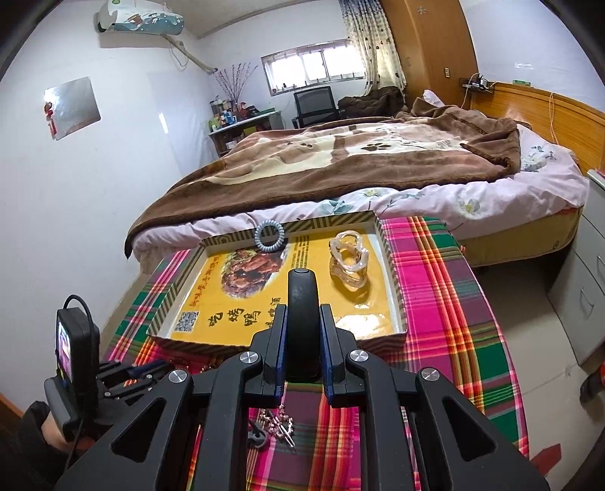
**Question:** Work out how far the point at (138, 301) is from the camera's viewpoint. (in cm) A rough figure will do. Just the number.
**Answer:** 38

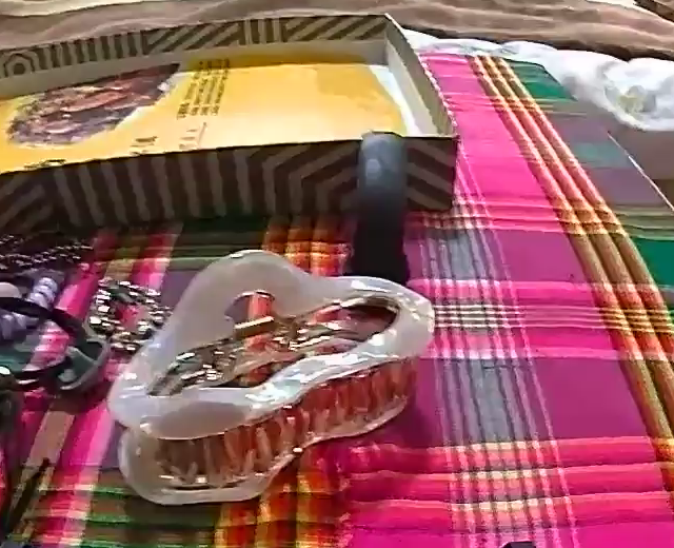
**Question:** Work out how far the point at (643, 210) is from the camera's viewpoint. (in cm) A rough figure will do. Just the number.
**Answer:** 29

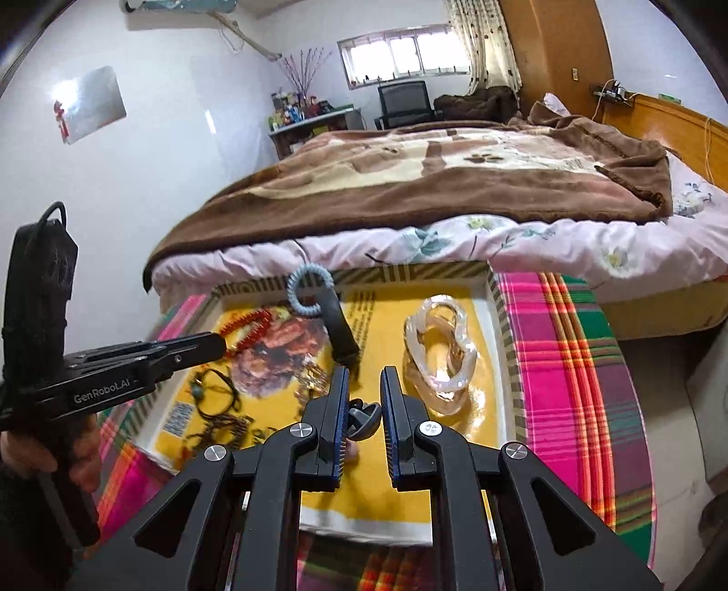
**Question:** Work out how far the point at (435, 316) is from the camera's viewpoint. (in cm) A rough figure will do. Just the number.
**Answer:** 22

